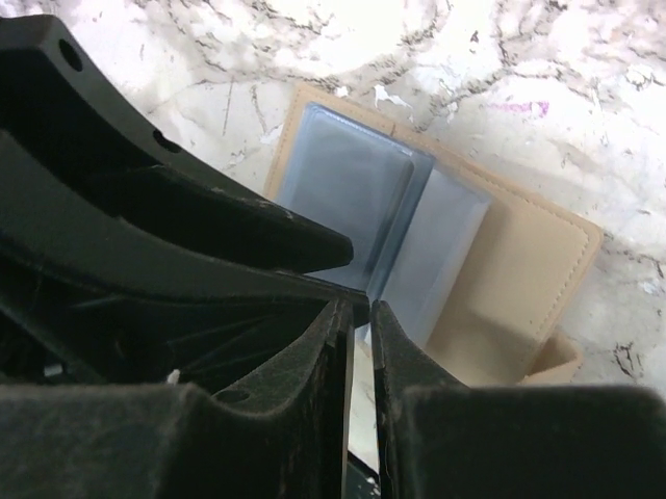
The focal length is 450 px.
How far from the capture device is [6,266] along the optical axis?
90 millimetres

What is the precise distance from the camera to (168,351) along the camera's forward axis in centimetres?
13.6

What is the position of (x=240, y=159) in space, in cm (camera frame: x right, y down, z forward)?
(-5.0, -5.0, 25.7)

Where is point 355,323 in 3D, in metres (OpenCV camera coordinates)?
(0.008, 0.026, 0.160)

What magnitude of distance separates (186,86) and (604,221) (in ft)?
0.768

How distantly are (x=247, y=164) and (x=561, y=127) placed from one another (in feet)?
0.531

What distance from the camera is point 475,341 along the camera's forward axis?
0.178 m

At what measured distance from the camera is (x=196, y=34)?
0.861 feet

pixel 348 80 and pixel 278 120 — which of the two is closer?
pixel 348 80

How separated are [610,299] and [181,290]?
0.147 m

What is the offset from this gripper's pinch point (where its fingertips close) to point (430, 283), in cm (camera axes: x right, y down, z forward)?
(3.1, -0.6, 3.6)

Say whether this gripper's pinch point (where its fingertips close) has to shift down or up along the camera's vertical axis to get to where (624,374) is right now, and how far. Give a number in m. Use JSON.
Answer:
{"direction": "down", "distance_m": 0.028}

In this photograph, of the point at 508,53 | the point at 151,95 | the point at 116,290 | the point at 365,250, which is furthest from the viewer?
the point at 151,95

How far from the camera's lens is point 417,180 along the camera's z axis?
184 mm

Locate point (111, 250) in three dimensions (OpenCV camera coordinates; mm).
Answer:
(-48, 0, 102)

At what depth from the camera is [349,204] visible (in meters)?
0.202

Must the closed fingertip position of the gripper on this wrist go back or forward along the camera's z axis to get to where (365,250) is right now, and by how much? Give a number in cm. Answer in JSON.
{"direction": "forward", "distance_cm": 5.1}

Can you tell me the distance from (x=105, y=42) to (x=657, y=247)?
0.339 m

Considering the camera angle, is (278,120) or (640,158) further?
(278,120)

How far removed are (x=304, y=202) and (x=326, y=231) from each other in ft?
0.152

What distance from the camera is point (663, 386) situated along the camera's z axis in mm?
151

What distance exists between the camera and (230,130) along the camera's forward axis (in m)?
0.258

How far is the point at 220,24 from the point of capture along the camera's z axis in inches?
9.87

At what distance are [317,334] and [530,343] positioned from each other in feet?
0.314

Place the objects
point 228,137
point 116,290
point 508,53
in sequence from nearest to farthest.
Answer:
1. point 116,290
2. point 508,53
3. point 228,137

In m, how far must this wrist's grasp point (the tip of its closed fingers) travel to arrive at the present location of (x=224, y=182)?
0.063

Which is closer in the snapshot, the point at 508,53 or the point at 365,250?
the point at 508,53
